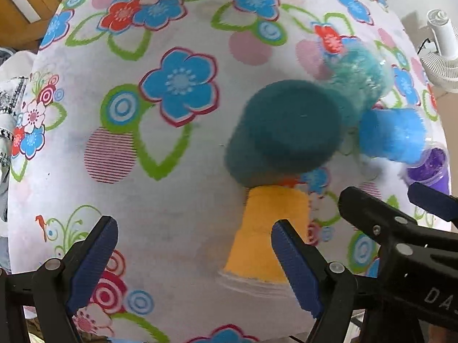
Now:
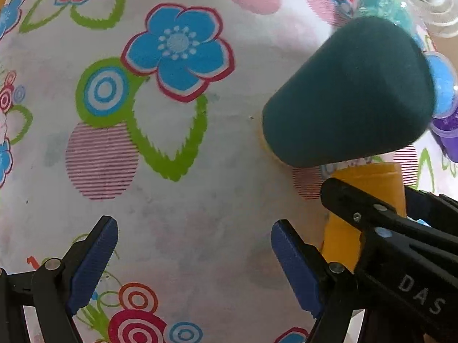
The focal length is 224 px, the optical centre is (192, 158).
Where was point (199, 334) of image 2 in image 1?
[151, 305]
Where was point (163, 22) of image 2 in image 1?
[174, 63]
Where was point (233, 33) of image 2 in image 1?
[224, 79]
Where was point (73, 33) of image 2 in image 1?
[107, 58]
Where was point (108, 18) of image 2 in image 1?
[134, 51]
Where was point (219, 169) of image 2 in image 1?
[189, 178]
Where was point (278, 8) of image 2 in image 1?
[267, 60]
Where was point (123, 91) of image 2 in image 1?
[134, 111]
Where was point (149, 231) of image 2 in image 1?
[131, 212]
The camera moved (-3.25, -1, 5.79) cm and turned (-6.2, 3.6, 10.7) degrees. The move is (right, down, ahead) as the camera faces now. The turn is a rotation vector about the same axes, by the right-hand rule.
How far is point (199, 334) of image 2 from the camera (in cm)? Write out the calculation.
Same point in image 1: (151, 305)
Lens distortion: too large to triangulate
Depth ≈ 13.8 cm
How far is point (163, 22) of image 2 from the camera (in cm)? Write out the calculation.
Same point in image 1: (174, 63)
Lens distortion: too large to triangulate
Depth ≈ 16.0 cm
